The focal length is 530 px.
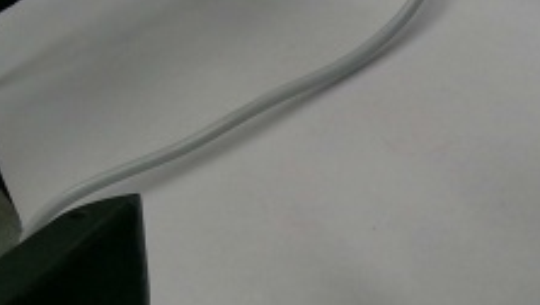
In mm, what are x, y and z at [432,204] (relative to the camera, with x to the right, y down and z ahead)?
(61, 19, 190)

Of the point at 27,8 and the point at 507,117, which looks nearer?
the point at 507,117

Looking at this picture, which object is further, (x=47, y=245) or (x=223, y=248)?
(x=223, y=248)

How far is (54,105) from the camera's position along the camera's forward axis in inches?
14.98

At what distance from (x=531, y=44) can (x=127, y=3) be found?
12.97 inches

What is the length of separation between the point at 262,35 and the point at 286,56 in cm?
3.4

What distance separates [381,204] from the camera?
201mm

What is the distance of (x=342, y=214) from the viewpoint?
8.13 inches

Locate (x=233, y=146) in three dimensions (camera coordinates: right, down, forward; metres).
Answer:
(-0.017, -0.003, 0.265)

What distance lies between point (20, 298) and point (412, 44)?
227 mm

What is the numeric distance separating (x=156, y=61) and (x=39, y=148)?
0.293 feet

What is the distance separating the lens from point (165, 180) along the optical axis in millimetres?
271

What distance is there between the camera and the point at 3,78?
17.67 inches

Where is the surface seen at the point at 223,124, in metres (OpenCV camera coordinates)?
(-0.022, -0.014, 0.268)

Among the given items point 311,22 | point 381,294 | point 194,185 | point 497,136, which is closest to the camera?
point 381,294

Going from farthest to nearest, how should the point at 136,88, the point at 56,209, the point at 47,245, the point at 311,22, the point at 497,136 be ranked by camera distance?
1. the point at 136,88
2. the point at 311,22
3. the point at 56,209
4. the point at 497,136
5. the point at 47,245

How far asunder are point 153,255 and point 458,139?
0.460 ft

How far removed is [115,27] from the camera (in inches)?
16.76

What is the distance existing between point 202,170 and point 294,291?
0.092m

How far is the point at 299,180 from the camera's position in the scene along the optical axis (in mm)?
230

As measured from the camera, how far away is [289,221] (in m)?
0.216

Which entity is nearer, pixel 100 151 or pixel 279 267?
pixel 279 267

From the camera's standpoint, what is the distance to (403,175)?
0.674 feet
